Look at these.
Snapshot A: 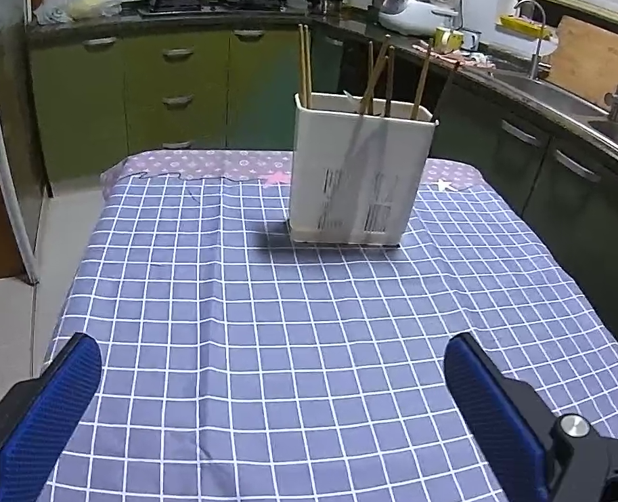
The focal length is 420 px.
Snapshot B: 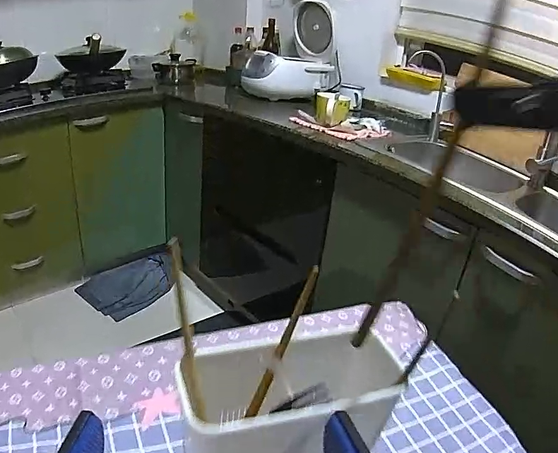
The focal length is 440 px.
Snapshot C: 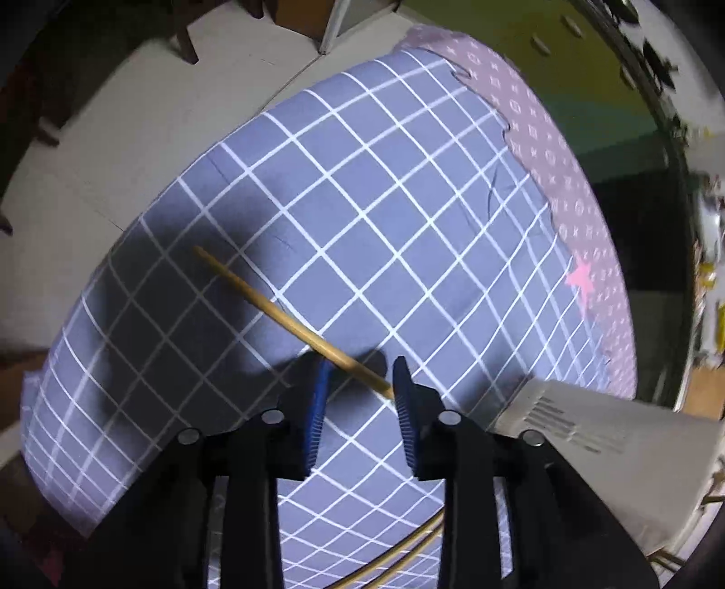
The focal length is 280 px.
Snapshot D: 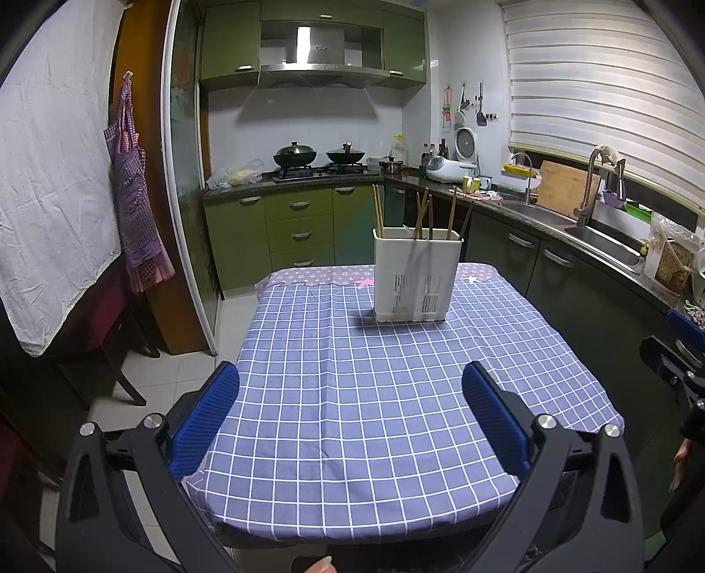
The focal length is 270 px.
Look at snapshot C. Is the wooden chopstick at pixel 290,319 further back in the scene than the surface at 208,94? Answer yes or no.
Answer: No.
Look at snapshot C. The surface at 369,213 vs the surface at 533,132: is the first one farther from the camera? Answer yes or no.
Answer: No.
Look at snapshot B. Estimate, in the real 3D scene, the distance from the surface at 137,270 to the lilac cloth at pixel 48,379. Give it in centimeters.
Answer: About 152.2 centimetres.
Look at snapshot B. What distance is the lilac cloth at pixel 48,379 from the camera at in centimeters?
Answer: Close to 40.4 centimetres.
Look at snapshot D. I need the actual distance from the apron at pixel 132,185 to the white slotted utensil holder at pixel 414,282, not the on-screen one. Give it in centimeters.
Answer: It comes to 116.0 centimetres.
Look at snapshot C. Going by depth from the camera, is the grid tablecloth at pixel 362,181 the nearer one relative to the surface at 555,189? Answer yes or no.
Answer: Yes.
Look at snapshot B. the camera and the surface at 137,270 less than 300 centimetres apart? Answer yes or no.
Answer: Yes.
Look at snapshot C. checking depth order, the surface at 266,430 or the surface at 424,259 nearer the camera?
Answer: The surface at 266,430 is in front.
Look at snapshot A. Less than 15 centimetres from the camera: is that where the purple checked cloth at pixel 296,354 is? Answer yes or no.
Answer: No.
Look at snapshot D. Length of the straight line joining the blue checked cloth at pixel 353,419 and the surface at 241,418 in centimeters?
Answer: Around 14.5 centimetres, point to point.
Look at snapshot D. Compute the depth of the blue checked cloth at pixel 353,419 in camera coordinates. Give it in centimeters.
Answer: About 31.1 centimetres.
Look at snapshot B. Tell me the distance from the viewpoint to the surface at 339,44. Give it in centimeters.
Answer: It's 166.1 centimetres away.
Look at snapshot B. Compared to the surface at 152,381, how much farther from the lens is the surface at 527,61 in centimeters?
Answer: Depth difference is 75.8 centimetres.
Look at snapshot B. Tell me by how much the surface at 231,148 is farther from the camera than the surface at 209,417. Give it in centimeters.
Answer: The surface at 231,148 sits 115.0 centimetres further back.
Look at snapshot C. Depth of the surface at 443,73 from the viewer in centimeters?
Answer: The depth is 14.2 centimetres.
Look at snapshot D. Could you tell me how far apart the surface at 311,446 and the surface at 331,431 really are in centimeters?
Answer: Roughly 3.2 centimetres in a straight line.
